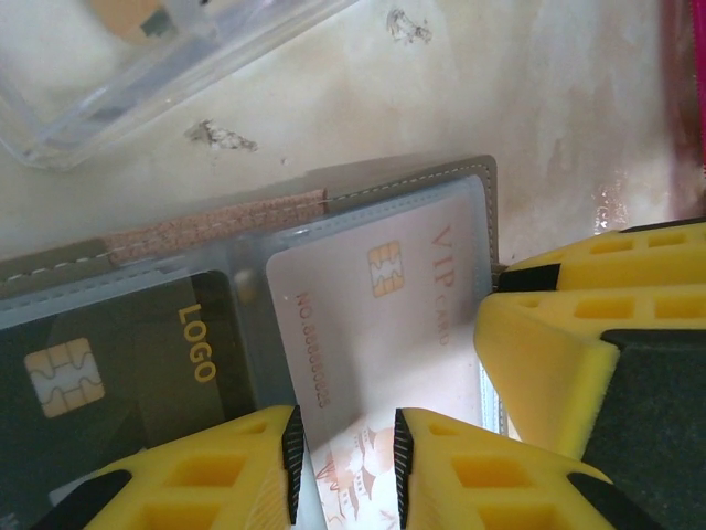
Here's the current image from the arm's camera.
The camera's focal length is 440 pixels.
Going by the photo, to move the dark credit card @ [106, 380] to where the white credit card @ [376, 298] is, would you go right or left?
right

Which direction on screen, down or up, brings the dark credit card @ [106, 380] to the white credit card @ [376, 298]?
up

